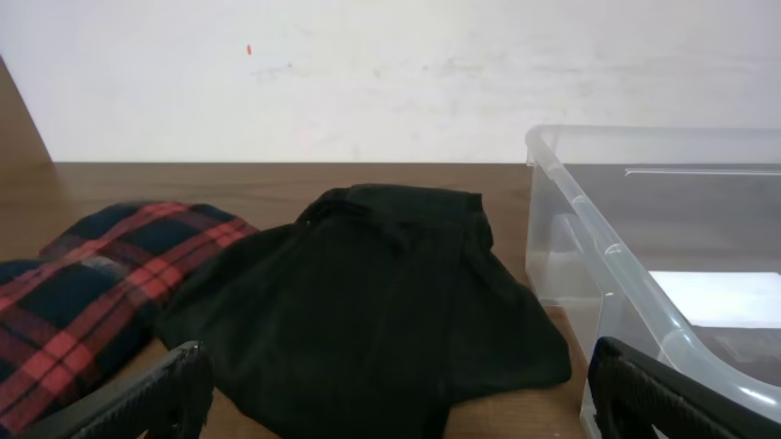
Please say if the black garment seen at (x=361, y=316) is on the left or right of the tool.
left
Please say if the container seen at (x=654, y=217) is on the left or right of the tool.
right
How much approach distance remains between the fingertips and the container seen at (x=654, y=217) (centimeters)? Number only.
27.0
Forward distance along the gripper's axis, fingertips to the black garment seen at (x=361, y=316) (centimeters)? Number only.
14.7
